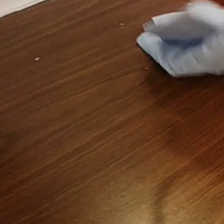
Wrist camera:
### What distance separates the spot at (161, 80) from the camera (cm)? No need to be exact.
approximately 37 centimeters

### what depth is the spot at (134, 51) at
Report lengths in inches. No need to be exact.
approximately 16 inches

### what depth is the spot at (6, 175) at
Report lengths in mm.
approximately 299 millimeters

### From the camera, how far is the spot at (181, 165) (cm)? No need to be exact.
approximately 30 centimeters

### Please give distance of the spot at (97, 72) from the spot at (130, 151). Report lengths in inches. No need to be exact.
approximately 5 inches

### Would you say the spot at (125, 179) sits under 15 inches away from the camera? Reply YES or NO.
YES

